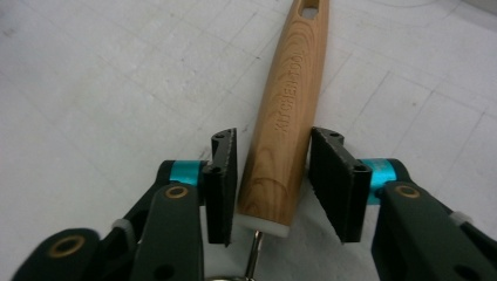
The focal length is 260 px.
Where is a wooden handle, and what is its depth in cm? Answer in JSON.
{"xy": [271, 180], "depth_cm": 9.9}
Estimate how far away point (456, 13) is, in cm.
11.9
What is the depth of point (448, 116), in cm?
10.4
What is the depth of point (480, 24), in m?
0.11
